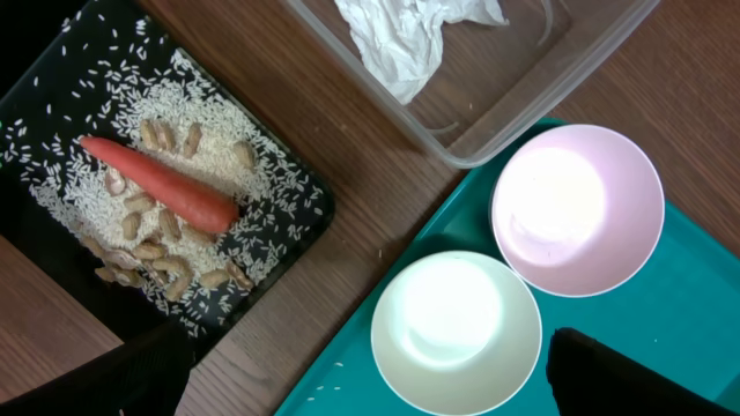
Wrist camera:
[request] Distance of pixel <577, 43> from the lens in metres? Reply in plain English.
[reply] It's 0.291 meters away.
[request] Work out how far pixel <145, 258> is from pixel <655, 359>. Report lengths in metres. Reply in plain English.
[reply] Roughly 0.424 meters in a straight line.
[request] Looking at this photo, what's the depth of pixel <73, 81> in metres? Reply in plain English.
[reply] The depth is 0.292 meters.
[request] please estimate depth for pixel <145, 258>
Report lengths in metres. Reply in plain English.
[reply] I'd estimate 0.294 meters.
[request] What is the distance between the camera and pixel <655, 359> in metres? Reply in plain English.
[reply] Pixel <655, 359> sits about 0.310 meters away.
